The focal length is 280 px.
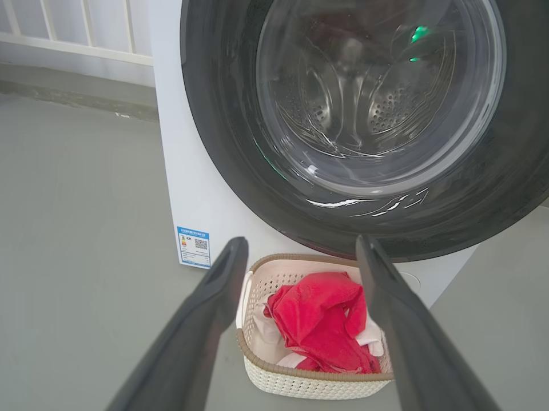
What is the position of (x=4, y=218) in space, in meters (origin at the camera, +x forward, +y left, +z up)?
(0.655, 0.608, -0.029)

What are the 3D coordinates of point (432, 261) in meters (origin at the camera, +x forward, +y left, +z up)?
(0.503, -0.305, -0.109)

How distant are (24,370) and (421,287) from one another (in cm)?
71.1

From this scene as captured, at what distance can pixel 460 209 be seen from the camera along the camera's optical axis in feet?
1.327

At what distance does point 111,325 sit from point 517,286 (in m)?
1.117

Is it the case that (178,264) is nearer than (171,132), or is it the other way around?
(171,132)

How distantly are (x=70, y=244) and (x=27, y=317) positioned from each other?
0.573 ft

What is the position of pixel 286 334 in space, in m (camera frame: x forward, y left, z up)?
(0.484, -0.022, -0.232)

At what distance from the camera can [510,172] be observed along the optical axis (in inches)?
14.14

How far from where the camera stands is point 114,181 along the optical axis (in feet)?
2.684

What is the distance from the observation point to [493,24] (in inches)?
12.37

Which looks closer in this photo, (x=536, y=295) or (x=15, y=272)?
(x=15, y=272)

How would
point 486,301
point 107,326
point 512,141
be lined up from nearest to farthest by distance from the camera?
1. point 512,141
2. point 107,326
3. point 486,301

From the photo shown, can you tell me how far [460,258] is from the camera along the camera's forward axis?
1.598 feet

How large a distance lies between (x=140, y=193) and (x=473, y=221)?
0.789 meters

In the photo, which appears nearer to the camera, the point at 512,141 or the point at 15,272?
the point at 512,141

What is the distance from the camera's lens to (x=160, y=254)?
654mm

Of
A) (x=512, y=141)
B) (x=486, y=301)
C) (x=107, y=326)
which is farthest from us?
(x=486, y=301)

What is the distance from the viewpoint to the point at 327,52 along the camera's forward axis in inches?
15.62

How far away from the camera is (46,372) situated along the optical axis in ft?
1.437

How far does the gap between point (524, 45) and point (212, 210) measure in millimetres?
519

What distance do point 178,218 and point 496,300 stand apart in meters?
0.889

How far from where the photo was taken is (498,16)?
1.003 feet
